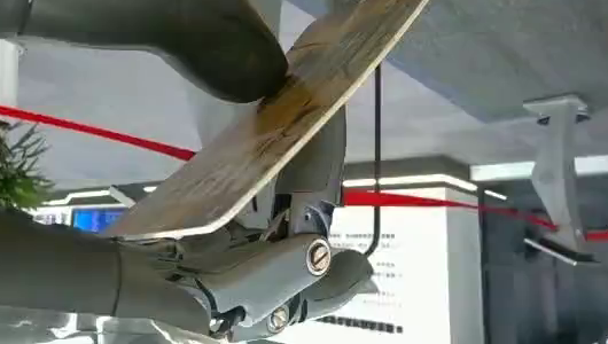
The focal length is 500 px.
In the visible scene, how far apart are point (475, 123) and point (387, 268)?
80.43 inches

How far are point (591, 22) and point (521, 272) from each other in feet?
13.305

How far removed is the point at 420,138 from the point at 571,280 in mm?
2589

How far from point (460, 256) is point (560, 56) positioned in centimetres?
312.7

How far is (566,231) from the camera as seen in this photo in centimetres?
320.8

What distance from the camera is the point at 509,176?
5415mm

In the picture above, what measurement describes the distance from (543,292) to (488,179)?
137.1cm

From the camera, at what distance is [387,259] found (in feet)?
17.747

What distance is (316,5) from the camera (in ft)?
6.948

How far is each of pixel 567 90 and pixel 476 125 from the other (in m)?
0.890

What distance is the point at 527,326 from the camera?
5.557 meters

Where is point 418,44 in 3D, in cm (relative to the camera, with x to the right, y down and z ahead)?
(56.5, -64.2, 249.5)

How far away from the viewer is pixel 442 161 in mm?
5285

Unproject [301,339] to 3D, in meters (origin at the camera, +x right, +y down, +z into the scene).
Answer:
(-0.044, 1.810, 5.471)

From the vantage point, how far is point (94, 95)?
129.43 inches

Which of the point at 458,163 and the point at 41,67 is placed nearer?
the point at 41,67

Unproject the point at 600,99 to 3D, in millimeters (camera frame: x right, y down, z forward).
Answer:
(1951, -487, 3390)

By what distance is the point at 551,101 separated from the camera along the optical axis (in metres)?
3.373

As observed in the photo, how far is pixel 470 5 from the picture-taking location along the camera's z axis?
6.957 ft
